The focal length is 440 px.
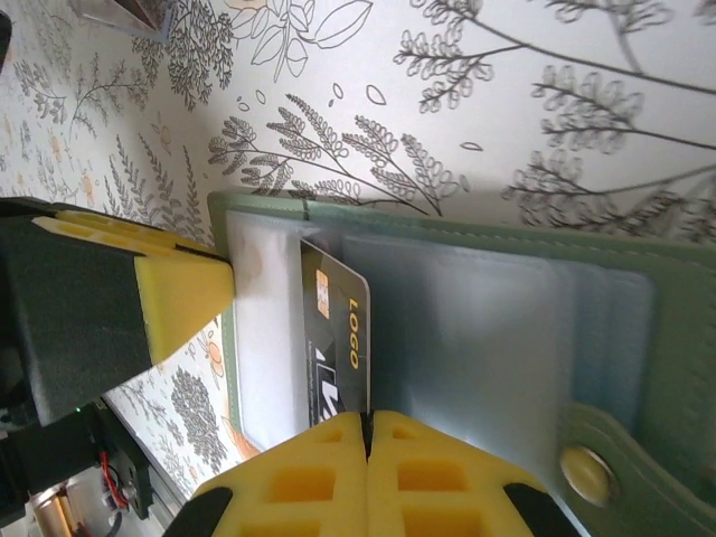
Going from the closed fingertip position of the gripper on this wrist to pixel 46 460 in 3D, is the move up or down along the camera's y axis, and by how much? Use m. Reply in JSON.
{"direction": "down", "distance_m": 0.123}

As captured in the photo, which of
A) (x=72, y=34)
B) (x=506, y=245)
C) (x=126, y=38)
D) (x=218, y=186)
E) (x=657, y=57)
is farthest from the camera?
(x=72, y=34)

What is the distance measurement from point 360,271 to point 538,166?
5.3cm

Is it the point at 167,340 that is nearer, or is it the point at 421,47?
the point at 421,47

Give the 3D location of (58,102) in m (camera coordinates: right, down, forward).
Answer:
(-0.192, -0.105, 0.274)

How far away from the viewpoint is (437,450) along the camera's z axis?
7.2 cm

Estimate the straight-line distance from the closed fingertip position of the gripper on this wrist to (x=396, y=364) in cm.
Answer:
2.6

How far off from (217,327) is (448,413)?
126 mm

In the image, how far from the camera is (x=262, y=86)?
136mm

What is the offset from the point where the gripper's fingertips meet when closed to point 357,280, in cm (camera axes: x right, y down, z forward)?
(-0.2, -3.3, 0.4)

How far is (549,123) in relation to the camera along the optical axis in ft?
0.268

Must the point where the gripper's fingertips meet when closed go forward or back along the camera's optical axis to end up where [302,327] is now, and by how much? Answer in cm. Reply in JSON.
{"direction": "forward", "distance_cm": 4.3}

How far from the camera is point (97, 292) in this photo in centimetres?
12.5

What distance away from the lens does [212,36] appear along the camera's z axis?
14.7cm

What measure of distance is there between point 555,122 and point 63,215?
15.6 centimetres

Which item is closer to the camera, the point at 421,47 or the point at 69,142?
the point at 421,47

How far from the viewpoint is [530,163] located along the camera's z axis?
3.38 inches

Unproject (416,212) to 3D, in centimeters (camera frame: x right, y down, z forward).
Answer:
(1.4, -1.4, 10.8)

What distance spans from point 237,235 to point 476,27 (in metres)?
0.102

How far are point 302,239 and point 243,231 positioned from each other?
3.4 cm

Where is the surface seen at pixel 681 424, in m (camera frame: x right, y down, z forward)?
(0.055, 0.027, 0.074)

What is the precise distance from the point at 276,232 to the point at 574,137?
89 millimetres

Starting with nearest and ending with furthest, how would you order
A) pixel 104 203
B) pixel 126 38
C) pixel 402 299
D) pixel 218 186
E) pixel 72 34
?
pixel 402 299
pixel 218 186
pixel 126 38
pixel 72 34
pixel 104 203

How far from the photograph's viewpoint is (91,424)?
38.4 cm

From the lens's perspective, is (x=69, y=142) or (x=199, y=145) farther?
(x=69, y=142)

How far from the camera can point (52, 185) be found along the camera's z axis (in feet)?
1.093

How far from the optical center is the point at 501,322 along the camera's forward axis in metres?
0.092
